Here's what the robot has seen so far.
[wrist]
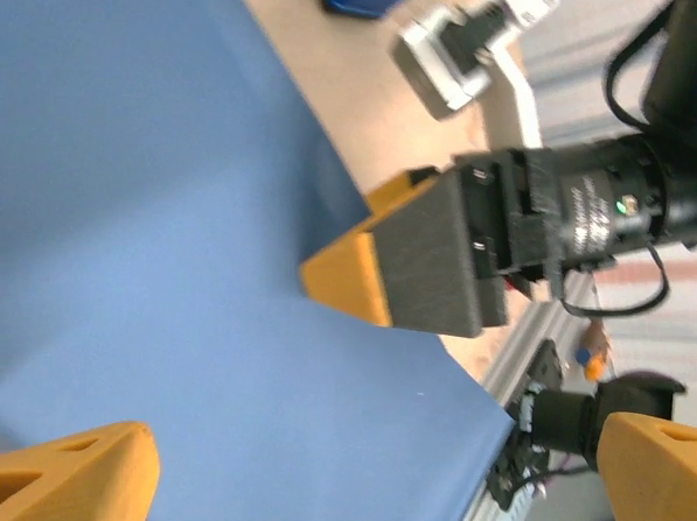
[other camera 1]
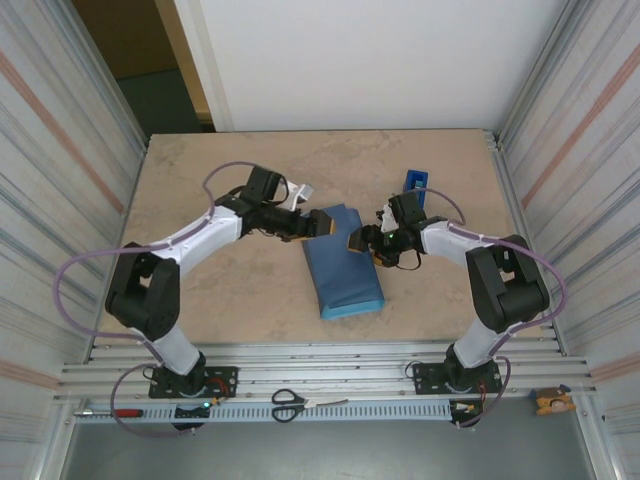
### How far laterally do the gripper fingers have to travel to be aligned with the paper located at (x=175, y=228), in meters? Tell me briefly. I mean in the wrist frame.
I'd say 0.066 m to the left.

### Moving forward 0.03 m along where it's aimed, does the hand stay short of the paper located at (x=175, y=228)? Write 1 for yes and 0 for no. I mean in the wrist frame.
1

